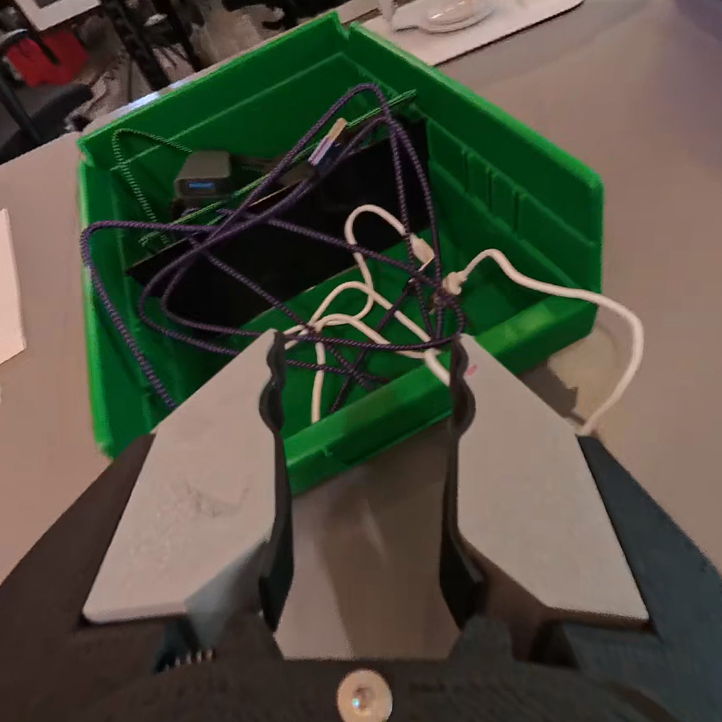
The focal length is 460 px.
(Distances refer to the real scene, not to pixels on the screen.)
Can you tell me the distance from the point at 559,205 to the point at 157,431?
7.24 inches

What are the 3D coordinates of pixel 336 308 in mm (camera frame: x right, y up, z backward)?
(-17, 34, -314)

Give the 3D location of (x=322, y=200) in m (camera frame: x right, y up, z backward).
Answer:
(-0.024, 0.095, -0.281)

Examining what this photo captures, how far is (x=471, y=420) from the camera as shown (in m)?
0.096

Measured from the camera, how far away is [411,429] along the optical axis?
0.719 ft

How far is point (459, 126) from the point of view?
0.250m

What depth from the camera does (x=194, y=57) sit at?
2.236 metres

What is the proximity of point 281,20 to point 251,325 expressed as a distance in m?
2.024

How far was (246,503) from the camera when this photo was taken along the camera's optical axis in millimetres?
77

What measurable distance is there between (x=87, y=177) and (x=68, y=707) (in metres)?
0.328

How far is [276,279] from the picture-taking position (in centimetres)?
30.8

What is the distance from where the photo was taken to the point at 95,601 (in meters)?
0.062

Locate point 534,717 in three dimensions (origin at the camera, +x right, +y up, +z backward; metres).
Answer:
(0.018, -0.038, -0.047)

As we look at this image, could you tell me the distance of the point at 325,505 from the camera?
23.9cm

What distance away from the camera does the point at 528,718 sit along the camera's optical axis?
1.83 inches
